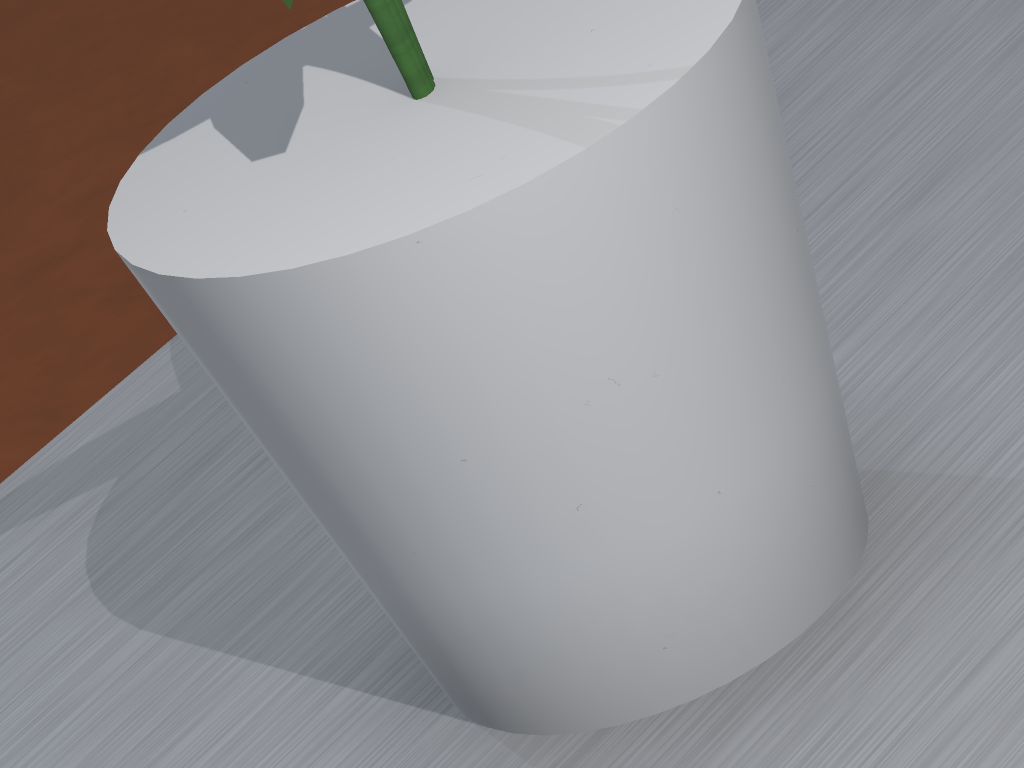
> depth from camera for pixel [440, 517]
30.0 inches
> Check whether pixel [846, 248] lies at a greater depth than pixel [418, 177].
yes
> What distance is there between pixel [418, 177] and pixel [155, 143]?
3.6 inches
